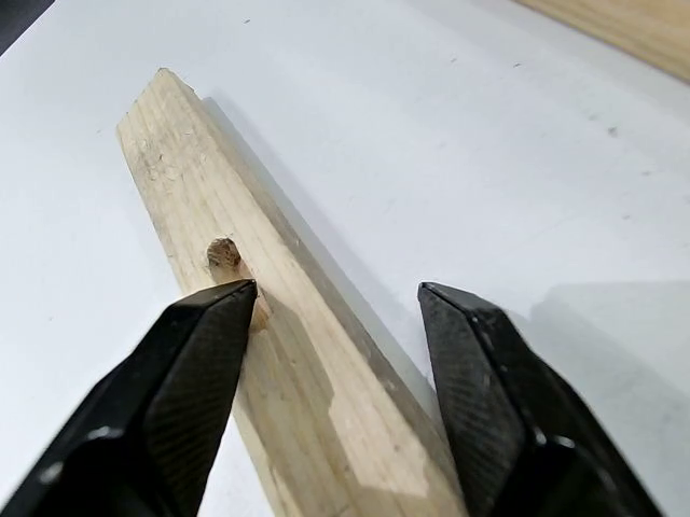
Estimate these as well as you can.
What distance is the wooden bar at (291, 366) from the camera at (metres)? 0.089
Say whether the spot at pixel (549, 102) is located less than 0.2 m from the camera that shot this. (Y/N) Y
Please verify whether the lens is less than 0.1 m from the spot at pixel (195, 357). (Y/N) Y
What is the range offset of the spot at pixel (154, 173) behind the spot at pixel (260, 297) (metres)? 0.037
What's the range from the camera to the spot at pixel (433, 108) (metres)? 0.123
